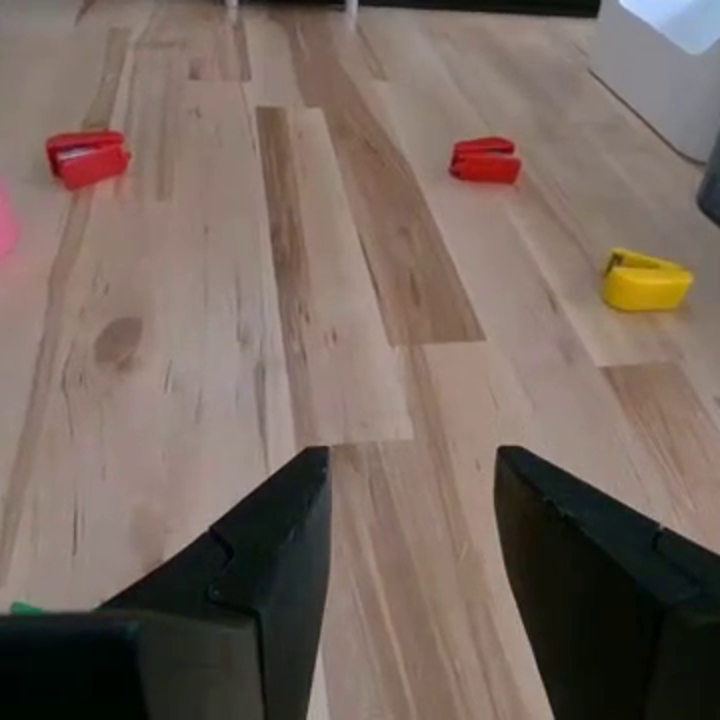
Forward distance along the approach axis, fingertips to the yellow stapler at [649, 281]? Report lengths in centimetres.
19.9 centimetres
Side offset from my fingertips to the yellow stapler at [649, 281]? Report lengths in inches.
right 4.8 inches
